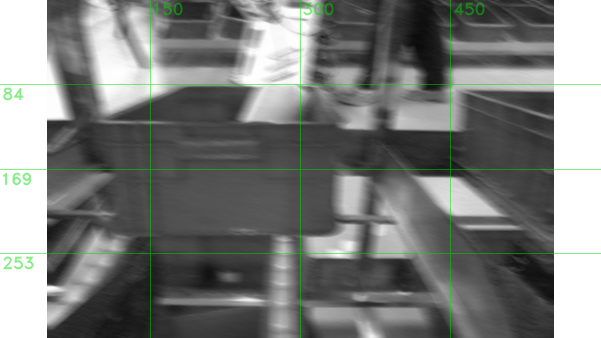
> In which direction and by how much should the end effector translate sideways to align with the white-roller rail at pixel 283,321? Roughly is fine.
Left by 2 centimetres.
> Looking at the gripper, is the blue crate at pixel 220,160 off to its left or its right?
Left.
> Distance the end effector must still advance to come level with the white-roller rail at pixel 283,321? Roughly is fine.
22 centimetres.
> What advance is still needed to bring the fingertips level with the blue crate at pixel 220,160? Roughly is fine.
39 centimetres.
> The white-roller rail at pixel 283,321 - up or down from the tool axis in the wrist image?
Down.
